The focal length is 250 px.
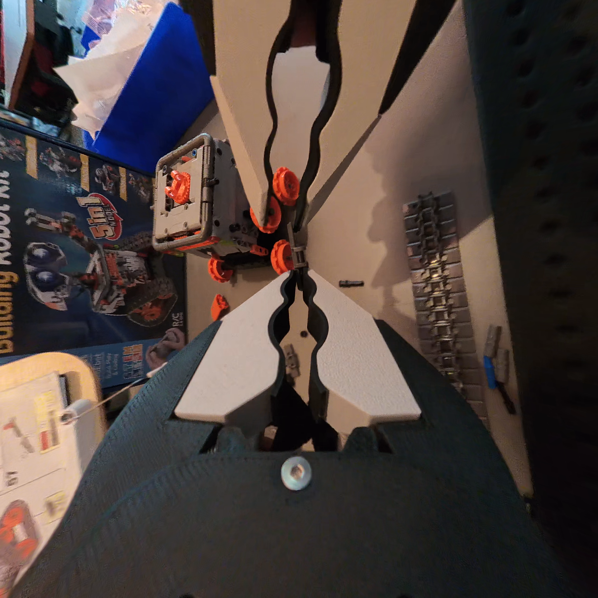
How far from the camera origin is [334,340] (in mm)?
86

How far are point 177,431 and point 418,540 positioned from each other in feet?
0.174

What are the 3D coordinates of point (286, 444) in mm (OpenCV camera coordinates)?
(-15, 169, 291)

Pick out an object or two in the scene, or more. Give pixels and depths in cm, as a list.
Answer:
- model vehicle (184, 201): 23.4 cm
- table (372, 194): 24.5 cm
- assembled track strip (433, 291): 21.2 cm
- loose dark pin (351, 283): 25.2 cm

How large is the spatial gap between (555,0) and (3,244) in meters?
0.511

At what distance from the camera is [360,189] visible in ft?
0.825

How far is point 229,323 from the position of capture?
94 mm

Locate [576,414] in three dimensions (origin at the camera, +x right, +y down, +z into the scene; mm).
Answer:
(167, 69, 151)

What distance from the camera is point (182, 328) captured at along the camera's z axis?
42.2 cm

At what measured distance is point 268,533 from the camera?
0.137ft

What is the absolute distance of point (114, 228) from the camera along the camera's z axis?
348 millimetres

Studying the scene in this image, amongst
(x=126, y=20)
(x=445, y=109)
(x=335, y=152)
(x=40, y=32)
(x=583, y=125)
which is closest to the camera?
(x=335, y=152)

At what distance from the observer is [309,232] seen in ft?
0.940

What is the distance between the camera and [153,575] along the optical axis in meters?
0.038

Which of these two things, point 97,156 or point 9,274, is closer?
point 9,274

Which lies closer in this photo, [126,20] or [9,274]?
[9,274]

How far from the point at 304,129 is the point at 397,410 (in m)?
0.319

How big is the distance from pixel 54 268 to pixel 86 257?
3.4 centimetres
